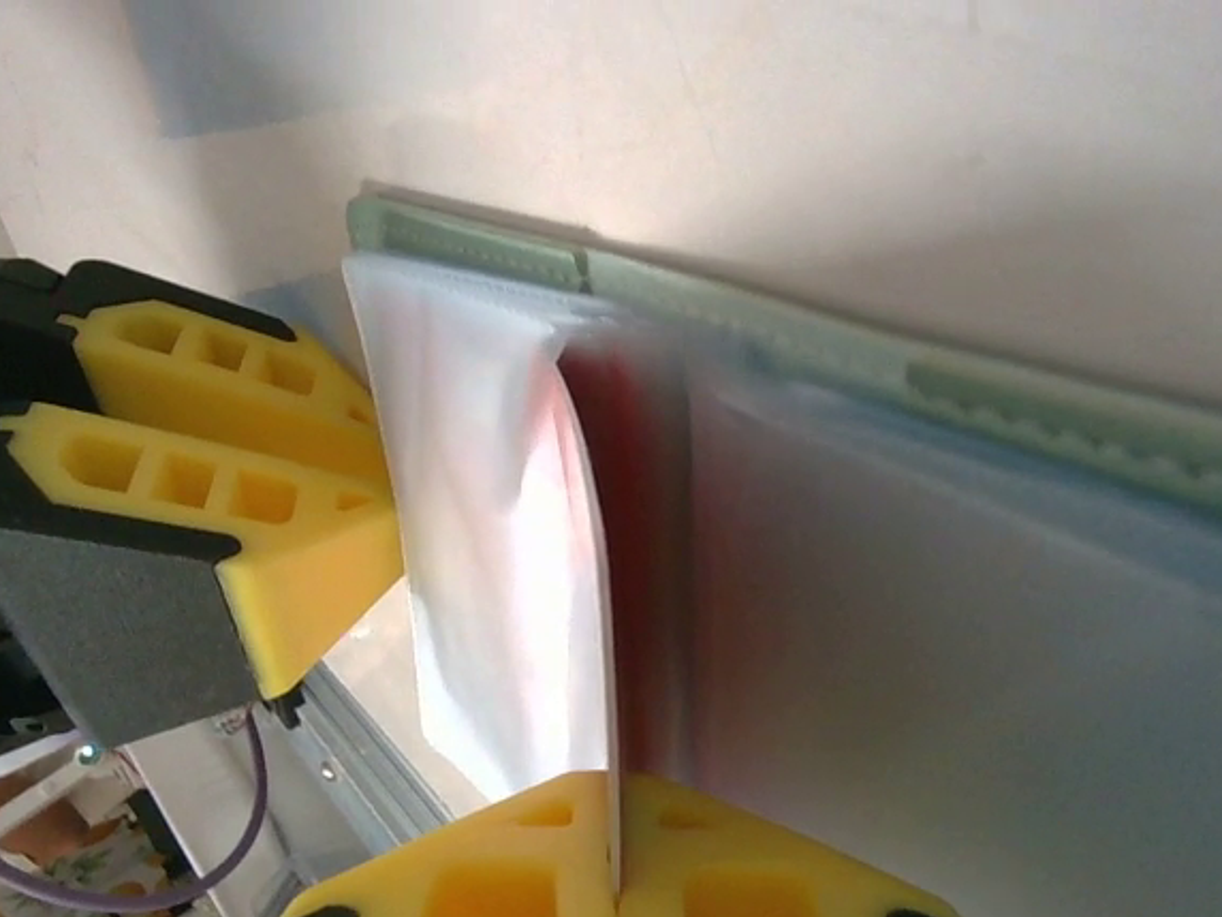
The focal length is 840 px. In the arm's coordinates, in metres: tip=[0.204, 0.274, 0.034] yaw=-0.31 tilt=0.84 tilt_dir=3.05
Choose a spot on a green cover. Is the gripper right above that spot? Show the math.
Green cover: at (827, 345)
Going straight down, the gripper lands at: (760, 702)
Offset right in the image ≈ 0.001 m
Offset up in the image ≈ 0.050 m
Image right, in the arm's axes = (cos(yaw), sin(yaw)) = (cos(-0.31), sin(-0.31)) = (0.952, -0.305)
Image up, in the arm's axes = (-sin(yaw), cos(yaw)) = (0.305, 0.952)
Move = offset right × image right + offset up × image up = 0.001 × (0.952, -0.305) + 0.050 × (0.305, 0.952) = (0.016, 0.047) m
Target = tip + move = (0.204, 0.274) + (0.016, 0.047) = (0.220, 0.321) m
Length of the move = √(0.016² + 0.047²) = 0.050 m
Lined up (within 0.02 m)? 0.050 ≥ 0.02, so no
